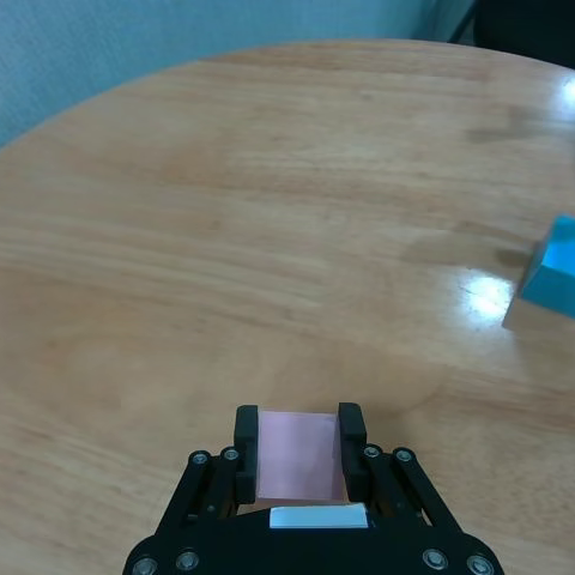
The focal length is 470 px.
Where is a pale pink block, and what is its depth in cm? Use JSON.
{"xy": [300, 446], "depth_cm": 16.3}
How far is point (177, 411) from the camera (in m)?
0.220
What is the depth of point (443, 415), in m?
0.204
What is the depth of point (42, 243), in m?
0.280
